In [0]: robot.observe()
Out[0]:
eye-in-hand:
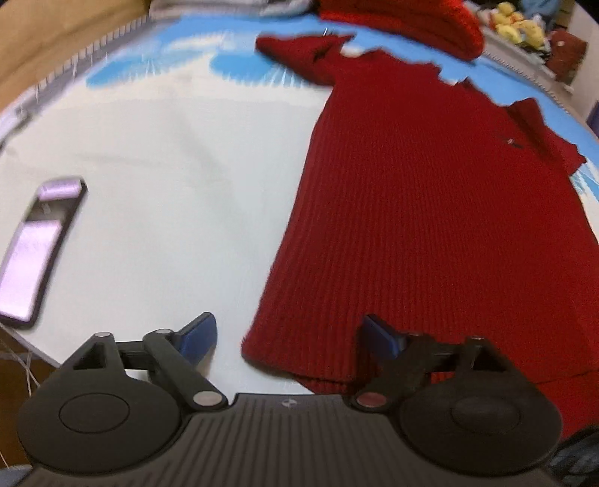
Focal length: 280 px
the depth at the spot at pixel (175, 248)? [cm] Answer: 21 centimetres
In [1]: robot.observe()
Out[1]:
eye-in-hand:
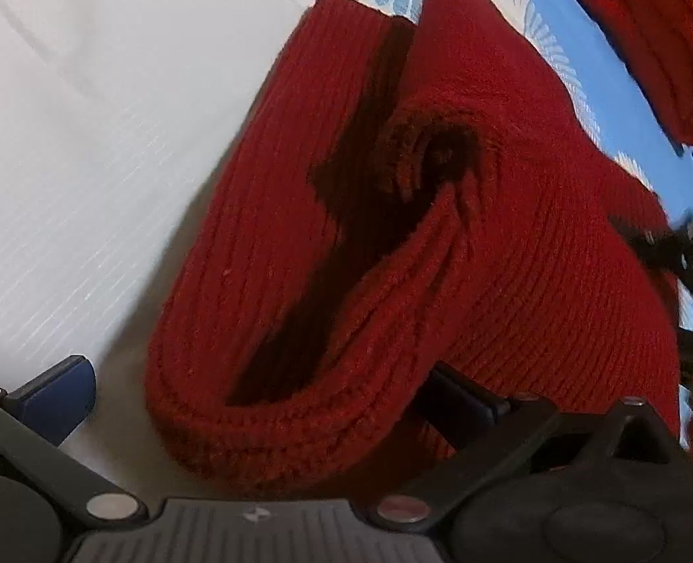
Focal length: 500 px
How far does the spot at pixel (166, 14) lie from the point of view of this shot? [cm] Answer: 20 centimetres
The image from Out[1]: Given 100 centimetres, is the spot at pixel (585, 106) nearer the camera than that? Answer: yes
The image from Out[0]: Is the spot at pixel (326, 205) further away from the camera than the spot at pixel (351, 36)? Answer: no
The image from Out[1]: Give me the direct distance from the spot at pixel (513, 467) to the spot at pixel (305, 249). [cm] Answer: 11 centimetres
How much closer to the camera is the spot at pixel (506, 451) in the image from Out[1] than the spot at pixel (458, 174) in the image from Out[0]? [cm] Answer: 18 centimetres
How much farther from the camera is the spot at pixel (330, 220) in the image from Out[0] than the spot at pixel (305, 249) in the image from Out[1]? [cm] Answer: 5 centimetres
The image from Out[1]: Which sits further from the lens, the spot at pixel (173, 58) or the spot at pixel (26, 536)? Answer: the spot at pixel (173, 58)
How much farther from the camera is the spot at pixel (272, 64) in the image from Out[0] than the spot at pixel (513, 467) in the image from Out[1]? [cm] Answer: 34 centimetres
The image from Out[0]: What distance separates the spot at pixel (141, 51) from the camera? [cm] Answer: 47 centimetres
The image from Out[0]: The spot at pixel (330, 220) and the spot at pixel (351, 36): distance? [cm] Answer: 63 centimetres
